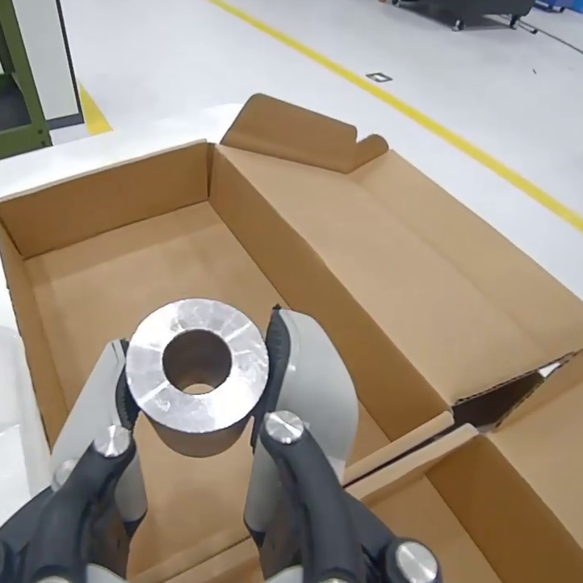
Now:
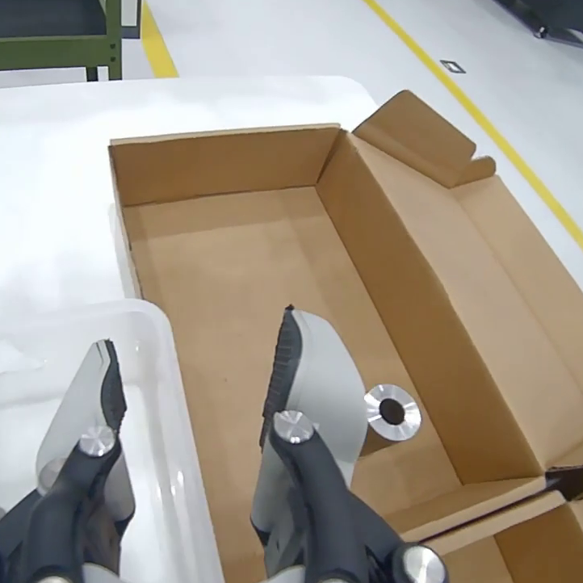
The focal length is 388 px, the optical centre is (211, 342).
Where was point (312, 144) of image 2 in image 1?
[187, 162]
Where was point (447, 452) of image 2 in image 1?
[372, 418]
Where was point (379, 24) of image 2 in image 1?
[302, 58]
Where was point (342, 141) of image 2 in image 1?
[213, 153]
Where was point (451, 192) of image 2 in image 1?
[349, 176]
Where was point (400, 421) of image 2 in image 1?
hidden
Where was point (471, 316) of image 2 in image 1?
[355, 275]
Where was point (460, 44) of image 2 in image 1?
[382, 56]
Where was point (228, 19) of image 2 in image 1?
[163, 88]
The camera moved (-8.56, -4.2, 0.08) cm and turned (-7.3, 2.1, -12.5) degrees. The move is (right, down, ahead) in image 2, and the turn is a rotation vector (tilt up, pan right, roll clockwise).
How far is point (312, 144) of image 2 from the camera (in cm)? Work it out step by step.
Same point in image 1: (187, 162)
Lens distortion: small
With the camera's turn undone = (187, 162) rotated by (7.3, -2.1, 12.5) degrees = (219, 95)
Disparity in x = 219 - 312 = -93 px
Pixels from centre = 219 - 211 = 8 px
Depth = (focal length · move right - pixels from centre · move ahead) / disparity = (388 · (-8.56) - 8 · 0.08) / (-93) = (-3321.28 - 0.64) / (-93) = -3321.92 / (-93) = 35.7 cm
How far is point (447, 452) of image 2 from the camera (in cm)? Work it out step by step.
Same point in image 1: (372, 418)
Lens distortion: too large to triangulate
Depth by eye ≈ 28.9 cm
